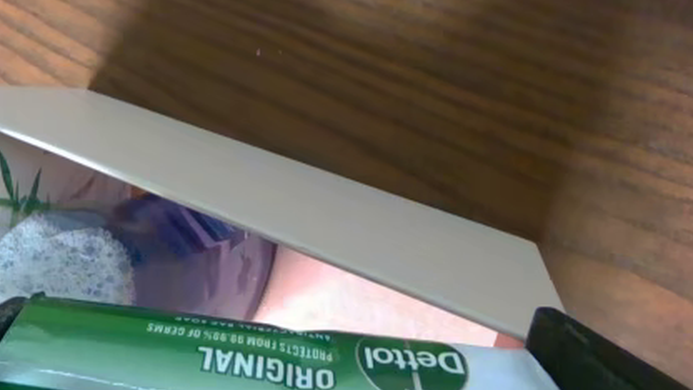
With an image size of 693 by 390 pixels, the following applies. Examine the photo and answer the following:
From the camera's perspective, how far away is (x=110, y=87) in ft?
0.726

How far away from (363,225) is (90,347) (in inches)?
3.50

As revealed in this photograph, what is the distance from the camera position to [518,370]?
0.089 metres

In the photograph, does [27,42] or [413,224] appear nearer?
[413,224]

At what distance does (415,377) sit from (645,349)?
0.139 metres

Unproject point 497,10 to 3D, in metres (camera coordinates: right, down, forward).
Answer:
(0.050, -0.062, 0.183)

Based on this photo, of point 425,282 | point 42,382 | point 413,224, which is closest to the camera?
point 42,382

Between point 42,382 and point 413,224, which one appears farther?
point 413,224

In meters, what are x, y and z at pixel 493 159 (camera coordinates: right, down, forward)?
(0.050, -0.013, 0.191)

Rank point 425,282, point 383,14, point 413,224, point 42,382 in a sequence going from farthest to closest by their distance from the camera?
point 383,14 > point 413,224 > point 425,282 > point 42,382

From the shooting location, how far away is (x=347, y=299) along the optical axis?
0.691ft

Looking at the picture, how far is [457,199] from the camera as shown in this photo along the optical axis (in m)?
0.196

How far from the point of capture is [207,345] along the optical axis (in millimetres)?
80

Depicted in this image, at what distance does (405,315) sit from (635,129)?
0.098m

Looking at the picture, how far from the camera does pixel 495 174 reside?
19.2cm

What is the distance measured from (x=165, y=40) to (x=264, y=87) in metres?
0.048

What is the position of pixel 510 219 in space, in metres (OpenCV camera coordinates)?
(0.055, 0.008, 0.193)

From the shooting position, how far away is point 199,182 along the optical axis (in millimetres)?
143

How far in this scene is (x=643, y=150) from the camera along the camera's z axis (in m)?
0.181

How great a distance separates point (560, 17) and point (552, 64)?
0.59 inches

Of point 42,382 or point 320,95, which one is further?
point 320,95

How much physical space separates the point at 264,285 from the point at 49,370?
5.60 inches

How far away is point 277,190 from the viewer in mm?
160
